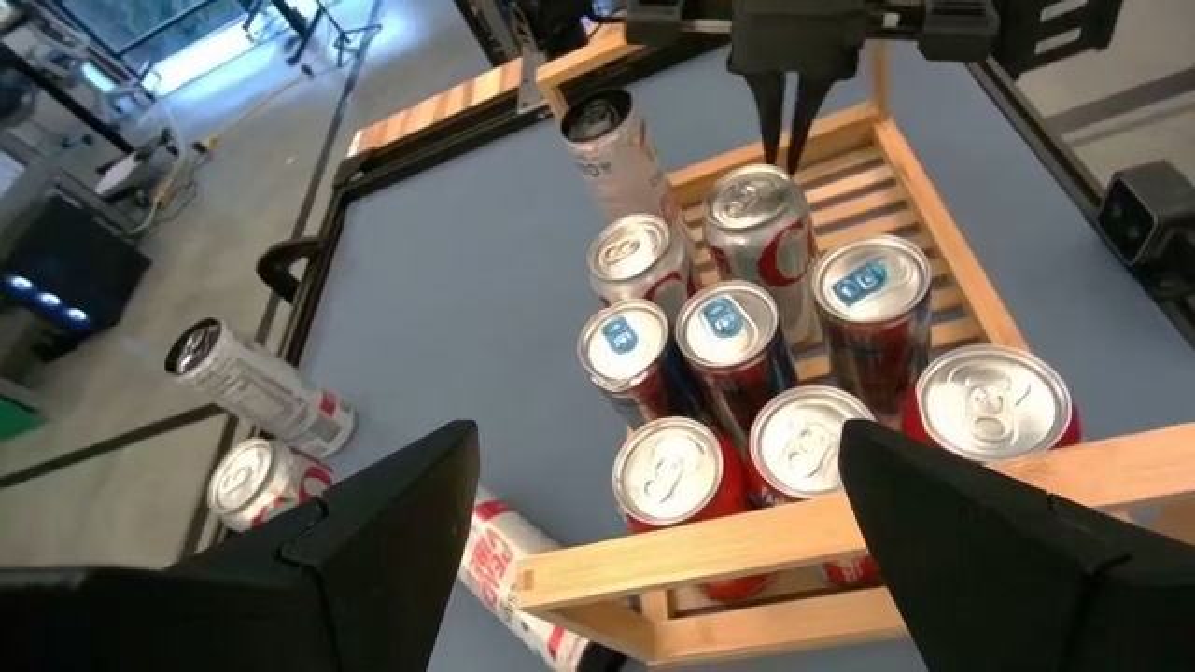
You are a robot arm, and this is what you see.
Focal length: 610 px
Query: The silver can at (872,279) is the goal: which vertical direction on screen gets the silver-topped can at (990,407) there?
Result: up
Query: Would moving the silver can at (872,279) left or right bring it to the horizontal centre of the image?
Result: left
